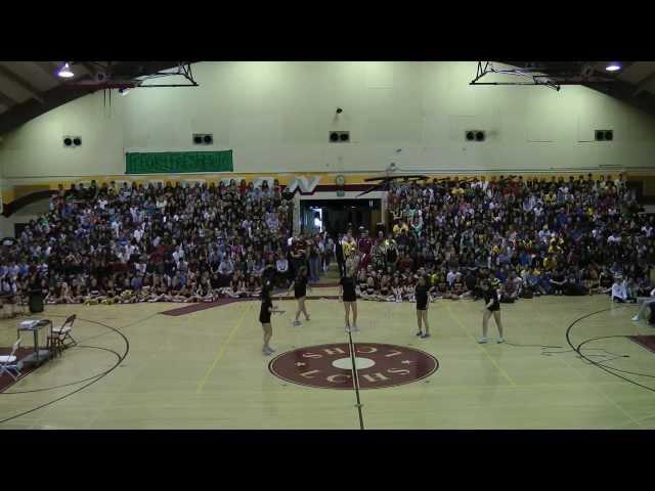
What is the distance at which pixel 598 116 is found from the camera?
2866cm

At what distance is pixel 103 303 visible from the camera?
65.3ft

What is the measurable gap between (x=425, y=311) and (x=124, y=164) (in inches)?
764

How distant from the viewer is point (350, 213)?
94.9 feet

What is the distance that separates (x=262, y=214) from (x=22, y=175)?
487 inches

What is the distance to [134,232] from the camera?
23875 millimetres

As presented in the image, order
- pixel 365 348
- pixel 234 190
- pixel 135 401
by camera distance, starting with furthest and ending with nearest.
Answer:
pixel 234 190, pixel 365 348, pixel 135 401

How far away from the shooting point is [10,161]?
93.7 ft

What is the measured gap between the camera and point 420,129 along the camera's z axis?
28641 mm

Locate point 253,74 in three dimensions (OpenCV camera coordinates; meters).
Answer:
(-3.51, -8.11, 28.44)

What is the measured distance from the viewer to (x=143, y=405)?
9789 mm

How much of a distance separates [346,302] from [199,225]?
11.2 m

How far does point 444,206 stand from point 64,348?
639 inches

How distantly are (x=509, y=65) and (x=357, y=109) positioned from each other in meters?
7.29

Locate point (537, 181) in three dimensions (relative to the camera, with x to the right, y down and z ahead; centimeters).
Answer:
(953, -290, 2723)

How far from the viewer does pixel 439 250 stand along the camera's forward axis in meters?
22.0

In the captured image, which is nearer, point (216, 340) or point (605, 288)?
point (216, 340)

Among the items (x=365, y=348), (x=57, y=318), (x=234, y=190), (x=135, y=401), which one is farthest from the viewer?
(x=234, y=190)

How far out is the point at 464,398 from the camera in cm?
986

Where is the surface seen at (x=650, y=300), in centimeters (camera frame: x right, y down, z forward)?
(811, 138, 1510)

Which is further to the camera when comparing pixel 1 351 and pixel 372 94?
pixel 372 94

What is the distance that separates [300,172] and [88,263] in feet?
35.4

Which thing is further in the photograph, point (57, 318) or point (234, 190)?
point (234, 190)
